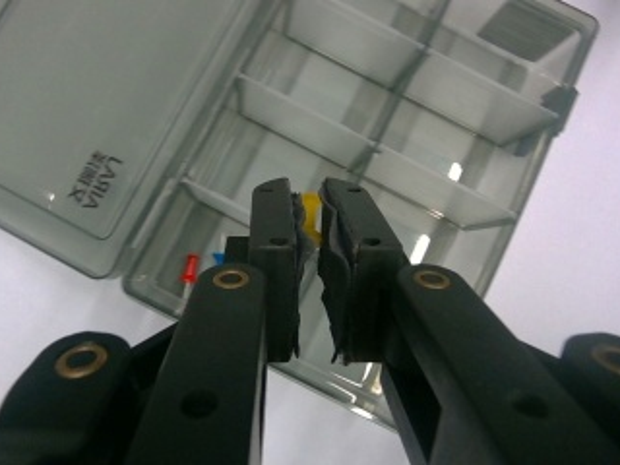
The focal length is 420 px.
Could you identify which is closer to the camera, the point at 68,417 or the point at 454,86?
the point at 68,417

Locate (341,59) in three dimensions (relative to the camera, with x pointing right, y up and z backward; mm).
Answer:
(16, 88, -213)

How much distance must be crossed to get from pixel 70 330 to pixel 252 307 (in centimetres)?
16.1

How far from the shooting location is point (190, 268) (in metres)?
0.193

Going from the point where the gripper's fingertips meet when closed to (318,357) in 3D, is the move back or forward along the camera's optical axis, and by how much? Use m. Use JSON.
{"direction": "forward", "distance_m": 0.090}

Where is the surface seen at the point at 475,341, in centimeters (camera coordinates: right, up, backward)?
(2.4, -1.6, -6.3)

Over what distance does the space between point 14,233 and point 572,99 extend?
0.256 metres

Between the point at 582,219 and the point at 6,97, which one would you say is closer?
the point at 6,97

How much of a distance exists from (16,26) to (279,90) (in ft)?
0.441

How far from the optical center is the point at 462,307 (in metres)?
0.071

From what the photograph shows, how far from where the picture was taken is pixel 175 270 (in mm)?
196

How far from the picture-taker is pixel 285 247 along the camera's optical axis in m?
0.079

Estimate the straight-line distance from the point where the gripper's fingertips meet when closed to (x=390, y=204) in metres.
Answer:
0.110

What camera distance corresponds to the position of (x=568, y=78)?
194mm

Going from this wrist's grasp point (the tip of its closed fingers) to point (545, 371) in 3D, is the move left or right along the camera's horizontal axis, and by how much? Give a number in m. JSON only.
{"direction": "right", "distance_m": 0.030}

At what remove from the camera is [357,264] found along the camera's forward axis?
82mm

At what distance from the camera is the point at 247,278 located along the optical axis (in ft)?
0.244

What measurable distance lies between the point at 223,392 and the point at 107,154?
0.161 m

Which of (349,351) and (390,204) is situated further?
(390,204)

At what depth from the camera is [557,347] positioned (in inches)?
8.73

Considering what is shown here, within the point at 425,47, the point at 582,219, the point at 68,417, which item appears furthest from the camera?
the point at 582,219

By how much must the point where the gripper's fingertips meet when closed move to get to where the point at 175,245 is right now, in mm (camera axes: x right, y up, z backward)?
(-66, 0, -84)

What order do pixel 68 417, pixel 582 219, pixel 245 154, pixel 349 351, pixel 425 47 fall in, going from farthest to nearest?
pixel 582 219, pixel 245 154, pixel 425 47, pixel 349 351, pixel 68 417

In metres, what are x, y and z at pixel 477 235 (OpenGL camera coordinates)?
(0.084, -0.001, -0.220)

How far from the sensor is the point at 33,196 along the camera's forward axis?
18.3cm

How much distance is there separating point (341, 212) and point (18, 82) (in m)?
0.192

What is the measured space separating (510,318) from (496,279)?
20 millimetres
